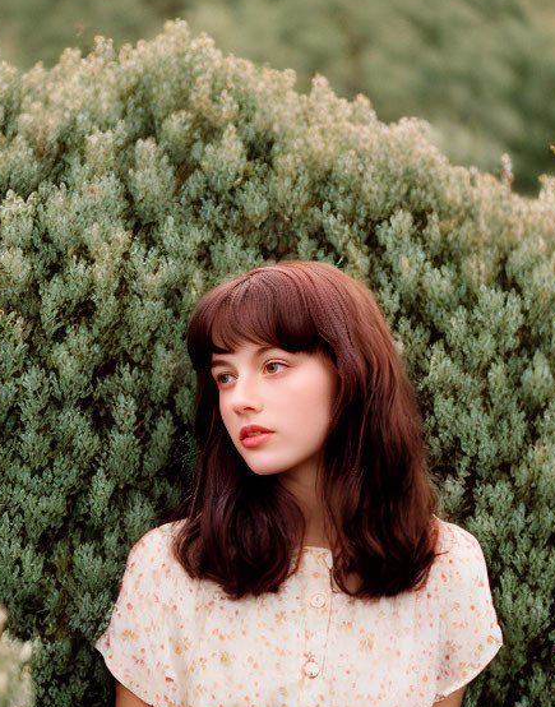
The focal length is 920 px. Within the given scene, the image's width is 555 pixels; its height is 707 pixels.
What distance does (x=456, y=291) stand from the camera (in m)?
2.85

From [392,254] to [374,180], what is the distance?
250 mm

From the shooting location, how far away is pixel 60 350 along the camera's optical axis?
2531 millimetres

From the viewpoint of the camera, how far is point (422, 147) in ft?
9.82

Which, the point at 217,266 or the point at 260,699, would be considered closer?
the point at 260,699

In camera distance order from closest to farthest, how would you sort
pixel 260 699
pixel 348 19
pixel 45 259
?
pixel 260 699 → pixel 45 259 → pixel 348 19

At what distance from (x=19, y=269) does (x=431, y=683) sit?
1.54 meters

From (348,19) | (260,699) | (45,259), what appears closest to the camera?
(260,699)

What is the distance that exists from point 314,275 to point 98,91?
1174 millimetres

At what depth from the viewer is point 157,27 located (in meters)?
7.05

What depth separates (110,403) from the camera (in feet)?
8.60

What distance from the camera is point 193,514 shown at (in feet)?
7.62

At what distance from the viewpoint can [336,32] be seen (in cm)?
690

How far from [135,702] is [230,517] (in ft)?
1.64

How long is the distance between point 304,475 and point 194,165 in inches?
44.9

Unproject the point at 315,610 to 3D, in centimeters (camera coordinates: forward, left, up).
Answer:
(220, -9, -62)

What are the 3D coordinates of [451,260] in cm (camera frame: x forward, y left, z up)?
(293, -55, 29)

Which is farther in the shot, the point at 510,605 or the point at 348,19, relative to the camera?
the point at 348,19

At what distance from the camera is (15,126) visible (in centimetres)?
281

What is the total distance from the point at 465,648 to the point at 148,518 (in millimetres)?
936

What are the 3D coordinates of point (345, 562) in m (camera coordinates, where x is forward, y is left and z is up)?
(2.22, -0.16, -0.51)

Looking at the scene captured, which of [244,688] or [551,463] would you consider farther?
[551,463]

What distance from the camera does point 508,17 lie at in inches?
283
